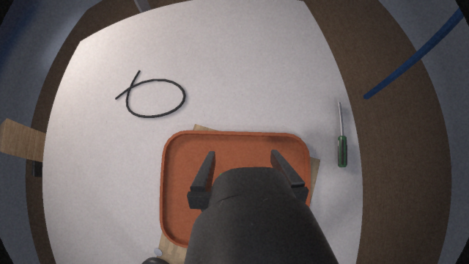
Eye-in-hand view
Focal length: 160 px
Query: how far left or right do the fingers have to go to be in line with the screwdriver
(Unit: centimetres) A rough figure will do.
Result: right 22
Query: how far left or right do the fingers have to go to be in line with the coin
(Unit: centimetres) A rough figure will do.
Result: left 17
Query: how far left or right do the fingers have to go to be in line with the spot at pixel (186, 212)
(Unit: centimetres) A rough figure will do.
Result: left 10
Query: how far left or right do the fingers have to go to be in line with the spot at pixel (215, 45)
(Unit: centimetres) A rough figure will do.
Result: left 6
